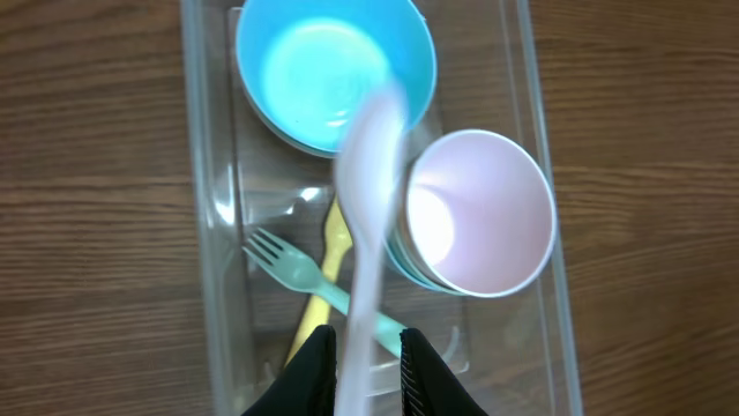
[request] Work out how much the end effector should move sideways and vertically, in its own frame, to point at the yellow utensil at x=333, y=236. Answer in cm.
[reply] 2.6 cm to the left, 6.2 cm down.
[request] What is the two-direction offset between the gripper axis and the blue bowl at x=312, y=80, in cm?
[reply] 4.0 cm to the left, 3.8 cm up.
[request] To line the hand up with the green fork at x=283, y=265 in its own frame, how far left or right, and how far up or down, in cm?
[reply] 5.9 cm to the left, 7.5 cm down.
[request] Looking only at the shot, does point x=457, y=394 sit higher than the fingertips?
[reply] No.
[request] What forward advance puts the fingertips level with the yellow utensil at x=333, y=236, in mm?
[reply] 159 mm.
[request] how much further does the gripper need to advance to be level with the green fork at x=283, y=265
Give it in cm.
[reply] 14.2 cm.
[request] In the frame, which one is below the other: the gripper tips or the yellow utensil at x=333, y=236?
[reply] The gripper tips.
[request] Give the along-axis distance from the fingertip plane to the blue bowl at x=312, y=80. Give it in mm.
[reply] 200 mm.
